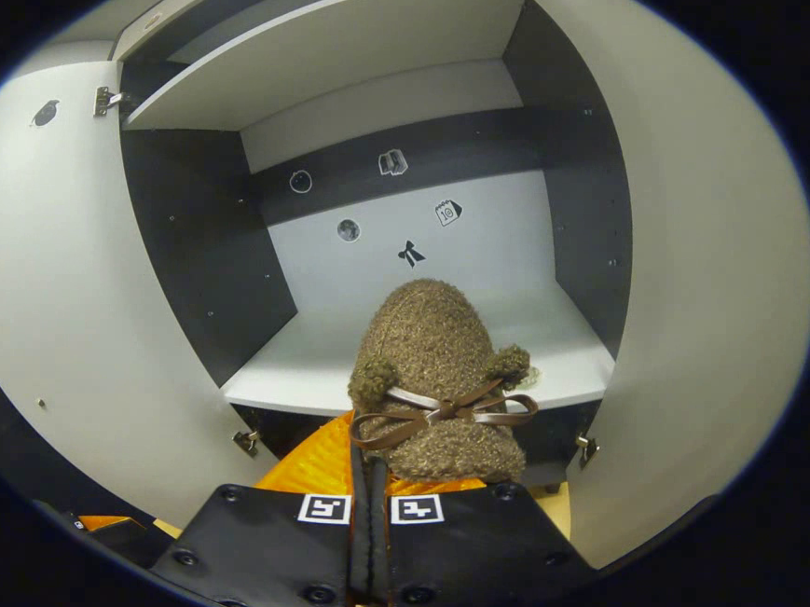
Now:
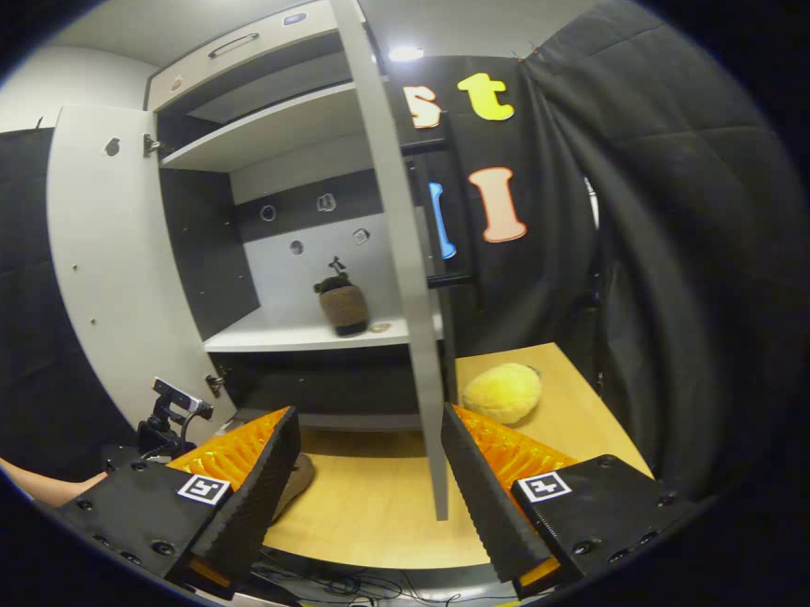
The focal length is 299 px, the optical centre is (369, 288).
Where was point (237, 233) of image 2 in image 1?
[256, 213]
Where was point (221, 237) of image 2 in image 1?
[231, 221]
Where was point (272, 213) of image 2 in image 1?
[307, 181]
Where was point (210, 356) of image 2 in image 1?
[234, 408]
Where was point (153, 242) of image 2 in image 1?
[115, 249]
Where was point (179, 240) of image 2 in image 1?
[161, 236]
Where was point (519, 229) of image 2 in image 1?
hidden
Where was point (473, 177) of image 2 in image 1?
hidden
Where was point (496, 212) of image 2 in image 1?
hidden
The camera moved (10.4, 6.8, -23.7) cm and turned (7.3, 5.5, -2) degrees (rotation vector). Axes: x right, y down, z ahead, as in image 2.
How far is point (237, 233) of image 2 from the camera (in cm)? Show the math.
Match in image 1: (256, 213)
Lens distortion: too large to triangulate
Depth ≈ 74.5 cm
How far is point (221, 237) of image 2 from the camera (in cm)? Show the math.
Match in image 1: (231, 221)
Lens distortion: too large to triangulate
Depth ≈ 67.7 cm
